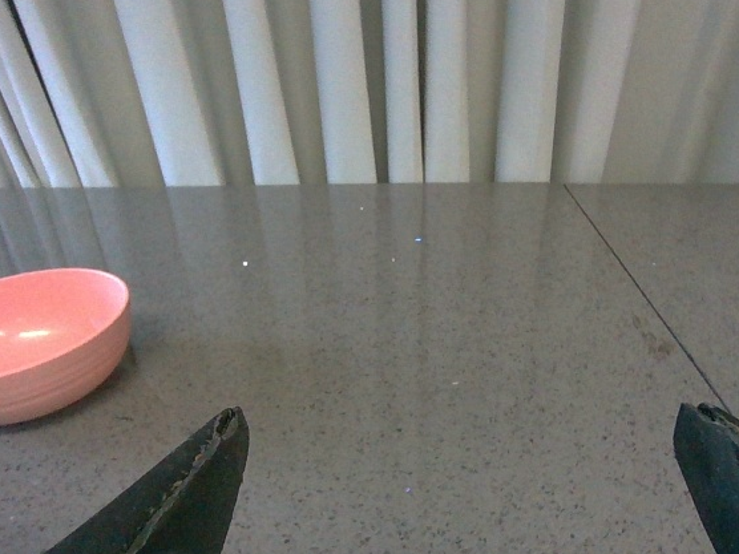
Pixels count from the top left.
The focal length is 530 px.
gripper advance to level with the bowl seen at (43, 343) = 23.1 centimeters
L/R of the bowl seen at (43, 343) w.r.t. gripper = Left
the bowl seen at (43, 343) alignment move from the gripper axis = Left 26.4 centimeters / down 14.4 centimeters
